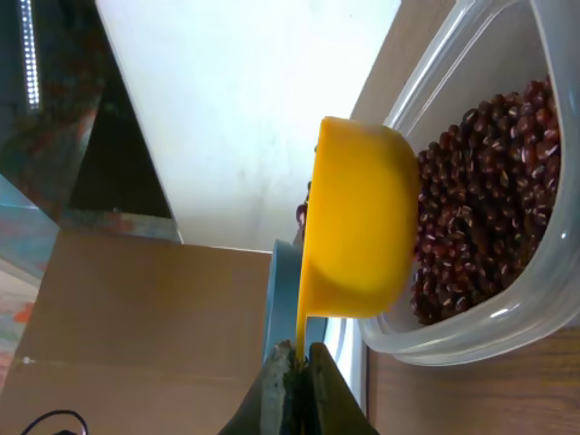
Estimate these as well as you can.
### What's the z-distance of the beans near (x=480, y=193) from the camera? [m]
0.162 m

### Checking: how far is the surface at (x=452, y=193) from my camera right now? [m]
0.181 m

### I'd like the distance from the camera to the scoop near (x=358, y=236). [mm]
101 mm

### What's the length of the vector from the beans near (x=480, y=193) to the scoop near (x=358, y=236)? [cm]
8.9 cm

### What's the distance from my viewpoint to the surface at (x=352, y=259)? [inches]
4.0 in

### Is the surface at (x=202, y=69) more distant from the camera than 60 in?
no

